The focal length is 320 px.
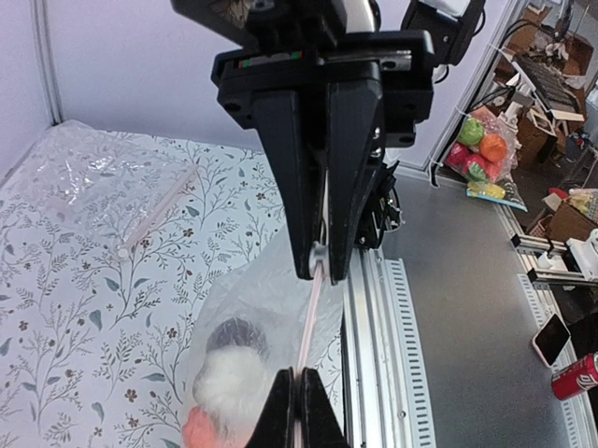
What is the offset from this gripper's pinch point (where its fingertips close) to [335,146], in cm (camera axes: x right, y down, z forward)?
(1.5, -8.0, 2.5)

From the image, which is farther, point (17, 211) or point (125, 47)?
point (125, 47)

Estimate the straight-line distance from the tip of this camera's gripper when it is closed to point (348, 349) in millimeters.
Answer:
374

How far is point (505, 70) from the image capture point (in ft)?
1.91

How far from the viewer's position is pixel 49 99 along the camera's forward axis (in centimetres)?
61.1

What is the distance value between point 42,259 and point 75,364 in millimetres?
195

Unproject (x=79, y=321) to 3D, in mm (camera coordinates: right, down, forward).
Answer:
(-306, 144, 365)

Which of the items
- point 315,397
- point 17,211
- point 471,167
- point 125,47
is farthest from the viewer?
point 471,167

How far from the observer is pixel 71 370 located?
31.7 centimetres

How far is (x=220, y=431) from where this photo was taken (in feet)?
0.73

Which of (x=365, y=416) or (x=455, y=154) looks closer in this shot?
(x=365, y=416)

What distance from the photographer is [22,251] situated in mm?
402

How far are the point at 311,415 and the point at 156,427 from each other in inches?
14.15

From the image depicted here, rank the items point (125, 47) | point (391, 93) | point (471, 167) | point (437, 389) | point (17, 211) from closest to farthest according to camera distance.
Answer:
1. point (391, 93)
2. point (437, 389)
3. point (17, 211)
4. point (125, 47)
5. point (471, 167)

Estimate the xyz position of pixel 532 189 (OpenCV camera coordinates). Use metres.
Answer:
(2.277, -0.289, 2.487)

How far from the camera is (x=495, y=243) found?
684 millimetres

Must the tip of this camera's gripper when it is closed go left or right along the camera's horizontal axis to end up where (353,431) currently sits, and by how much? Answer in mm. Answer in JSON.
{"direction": "right", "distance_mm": 75}

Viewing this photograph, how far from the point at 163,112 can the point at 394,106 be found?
0.69m

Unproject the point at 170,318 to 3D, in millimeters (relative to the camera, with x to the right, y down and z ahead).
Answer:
(-176, 139, 409)

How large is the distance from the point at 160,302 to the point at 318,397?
16.06 inches

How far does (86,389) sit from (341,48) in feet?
1.48

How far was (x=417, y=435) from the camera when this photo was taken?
35.6 cm

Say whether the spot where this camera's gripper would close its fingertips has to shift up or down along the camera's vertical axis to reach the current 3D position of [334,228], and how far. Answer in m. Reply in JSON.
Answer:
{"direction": "up", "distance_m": 0.049}

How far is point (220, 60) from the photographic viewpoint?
13.5cm

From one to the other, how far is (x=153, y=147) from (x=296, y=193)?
0.63 meters

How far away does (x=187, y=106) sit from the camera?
0.69 metres
